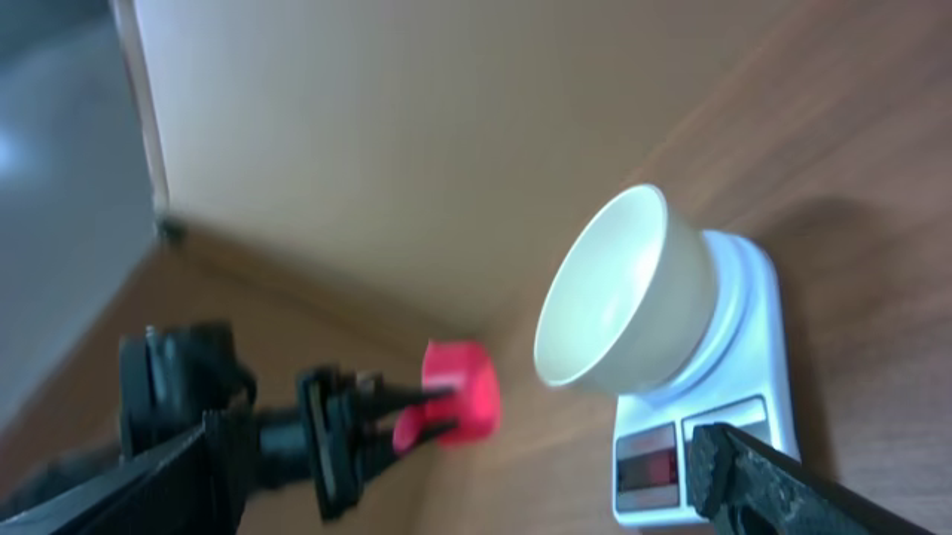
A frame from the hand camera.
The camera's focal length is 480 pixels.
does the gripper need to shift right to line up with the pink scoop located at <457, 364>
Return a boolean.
False

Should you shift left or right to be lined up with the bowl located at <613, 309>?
The bowl located at <613, 309>? right.

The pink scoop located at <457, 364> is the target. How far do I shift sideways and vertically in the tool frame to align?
To line the gripper up with the pink scoop located at <457, 364> in its own frame, it should move 0.5 inches to the left and 6.1 inches down.

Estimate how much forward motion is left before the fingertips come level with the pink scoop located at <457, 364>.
Roughly 9.4 inches.

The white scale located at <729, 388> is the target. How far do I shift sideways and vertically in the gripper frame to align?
Go 6.4 inches to the right and 5.0 inches down.

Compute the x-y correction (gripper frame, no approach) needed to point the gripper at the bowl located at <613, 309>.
The sideways and vertical offset from the gripper's axis to the bowl located at <613, 309> is 5.0 inches to the right and 5.7 inches down.

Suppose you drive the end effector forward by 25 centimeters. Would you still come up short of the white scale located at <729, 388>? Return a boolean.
False

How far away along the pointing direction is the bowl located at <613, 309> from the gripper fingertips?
It's 12.2 inches.

